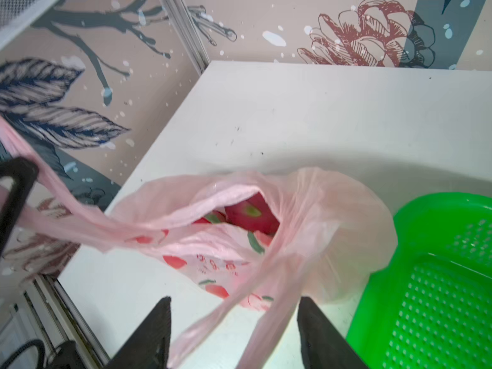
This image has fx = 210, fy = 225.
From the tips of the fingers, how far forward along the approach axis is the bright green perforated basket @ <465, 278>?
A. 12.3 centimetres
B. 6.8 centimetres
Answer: A
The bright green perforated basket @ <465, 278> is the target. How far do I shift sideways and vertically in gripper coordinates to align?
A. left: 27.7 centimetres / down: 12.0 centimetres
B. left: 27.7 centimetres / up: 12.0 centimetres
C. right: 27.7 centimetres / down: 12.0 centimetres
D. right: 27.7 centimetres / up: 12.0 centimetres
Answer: C
